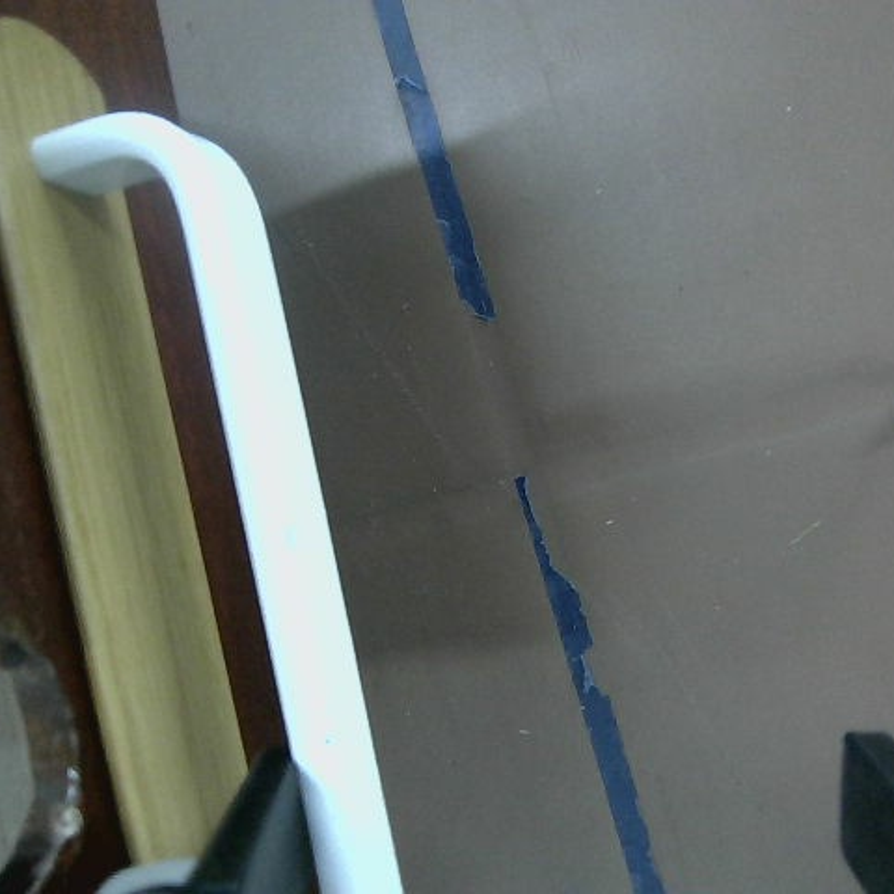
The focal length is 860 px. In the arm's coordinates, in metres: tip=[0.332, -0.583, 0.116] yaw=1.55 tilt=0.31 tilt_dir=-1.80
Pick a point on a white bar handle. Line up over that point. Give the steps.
White bar handle: at (105, 153)
Spot straight below the gripper: (659, 621)
Error right in the picture ≈ -0.066 m
Error up in the picture ≈ 0.109 m
Picture right, in the arm's axes = (cos(yaw), sin(yaw)) = (cos(1.55), sin(1.55)) = (0.021, 1.000)
Picture up, in the arm's axes = (-sin(yaw), cos(yaw)) = (-1.000, 0.021)
Move = error right · picture right + error up · picture up = -0.066 · (0.021, 1.000) + 0.109 · (-1.000, 0.021) = (-0.110, -0.064) m
Goal = tip + move = (0.332, -0.583) + (-0.110, -0.064) = (0.222, -0.647) m
Length of the move = √((-0.110)² + (-0.064)²) = 0.127 m
Lined up already (within 0.02 m)? 0.127 ≥ 0.02, so no
